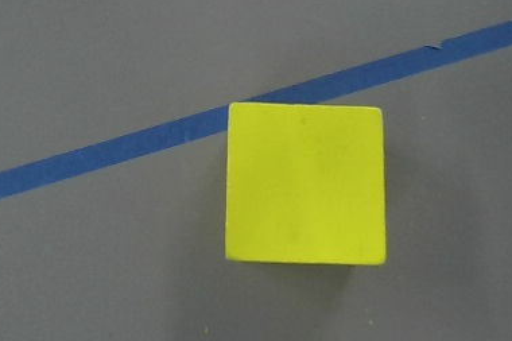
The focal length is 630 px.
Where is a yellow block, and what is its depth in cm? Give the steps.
Pixel: (306, 190)
Endpoints: (304, 261), (308, 105)
Span in the image = sqrt((308 - 304)**2 + (261 - 105)**2) = 156 px
Physical span ~ 4.9 cm
Distance from the camera = focal length * physical span / span in the image = 630 * 4.9 / 156 = 19.8 cm
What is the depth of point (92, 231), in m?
0.239
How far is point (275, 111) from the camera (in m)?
0.200
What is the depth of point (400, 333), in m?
0.234
